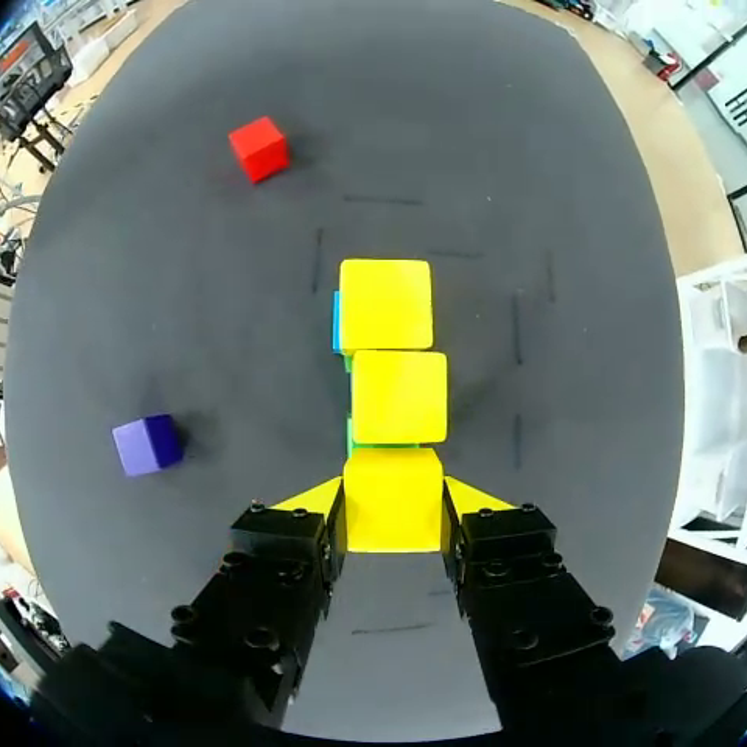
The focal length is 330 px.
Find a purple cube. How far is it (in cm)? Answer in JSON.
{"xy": [148, 442], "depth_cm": 13.5}
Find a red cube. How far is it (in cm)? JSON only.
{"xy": [259, 143], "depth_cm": 15.8}
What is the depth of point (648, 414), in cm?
22.4
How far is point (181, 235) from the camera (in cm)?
17.4
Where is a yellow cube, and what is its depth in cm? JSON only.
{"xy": [397, 388], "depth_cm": 10.3}
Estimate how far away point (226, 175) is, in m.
0.182
